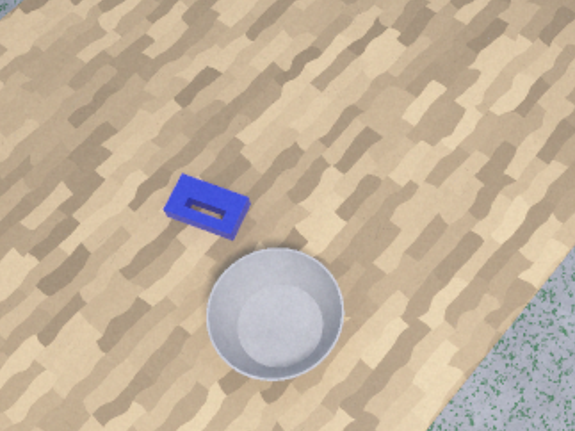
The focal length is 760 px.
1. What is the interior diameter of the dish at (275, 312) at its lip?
101 millimetres
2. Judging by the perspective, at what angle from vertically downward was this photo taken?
24 degrees
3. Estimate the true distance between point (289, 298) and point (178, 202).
125 millimetres
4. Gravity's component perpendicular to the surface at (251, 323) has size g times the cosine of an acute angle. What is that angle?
0 degrees
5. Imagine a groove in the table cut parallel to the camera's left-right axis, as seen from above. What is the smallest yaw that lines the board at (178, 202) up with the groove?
23 degrees
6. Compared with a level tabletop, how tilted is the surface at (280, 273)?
64 degrees
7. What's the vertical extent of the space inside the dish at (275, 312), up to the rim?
37 millimetres
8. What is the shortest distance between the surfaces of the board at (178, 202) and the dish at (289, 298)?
42 millimetres
